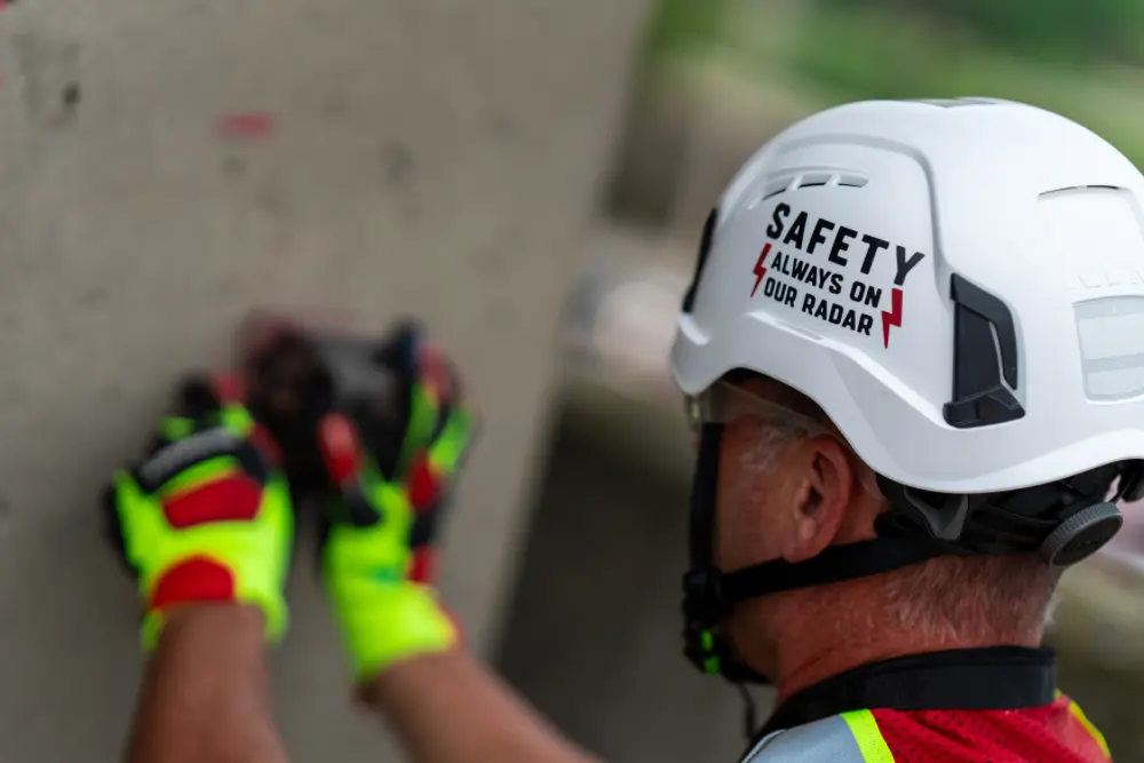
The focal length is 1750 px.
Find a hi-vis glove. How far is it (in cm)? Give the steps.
Location: (394, 510)
Edges: (363, 685), (414, 328)
Span in pixels = sqrt((414 - 363)^2 + (685 - 328)^2) = 361 px
True span ≈ 22.1 cm
Depth = focal length * true span / span in pixels = 1750 * 22.1 / 361 = 107.1 cm
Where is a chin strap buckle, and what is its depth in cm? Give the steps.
Location: (704, 618)
Edges: (701, 569), (707, 674)
Span in pixels = sqrt((707 - 701)^2 + (674 - 569)^2) = 105 px
True span ≈ 5.5 cm
Depth = focal length * true span / span in pixels = 1750 * 5.5 / 105 = 91.7 cm
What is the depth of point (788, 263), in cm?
83.7
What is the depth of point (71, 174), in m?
0.918
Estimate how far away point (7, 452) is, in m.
0.945
